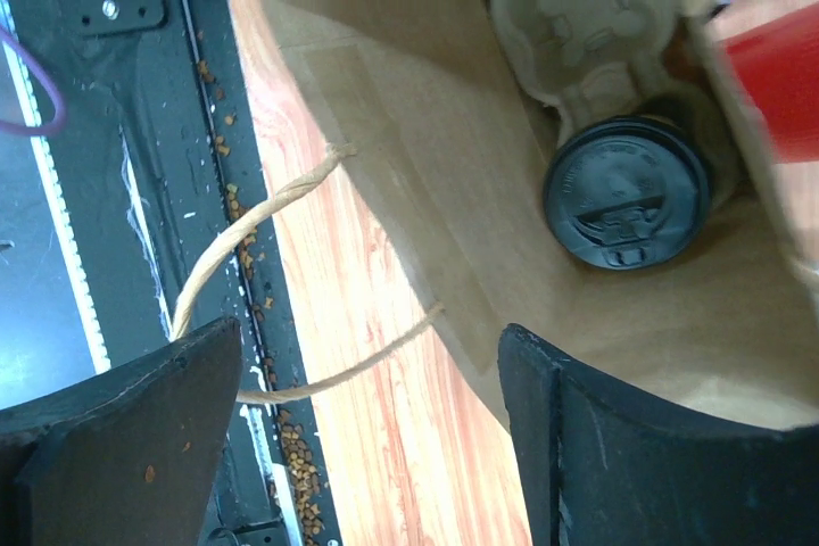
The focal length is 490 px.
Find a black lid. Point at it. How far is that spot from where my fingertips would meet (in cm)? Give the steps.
Where the fingertips would meet: at (369, 329), depth ≈ 14.9 cm
Black lid: at (626, 184), depth ≈ 27.6 cm
Forward = object depth - fingertip depth = 27.6 - 14.9 = 12.7 cm
Right of the fingertips ≈ 14.1 cm
Down from the fingertips ≈ -6.7 cm
Total distance = sqrt(forward^2 + right^2 + down^2) = sqrt(12.7^2 + 14.1^2 + (-6.7)^2) = 20.1 cm
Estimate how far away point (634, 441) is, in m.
0.066
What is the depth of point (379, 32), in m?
0.234
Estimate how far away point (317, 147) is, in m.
0.382
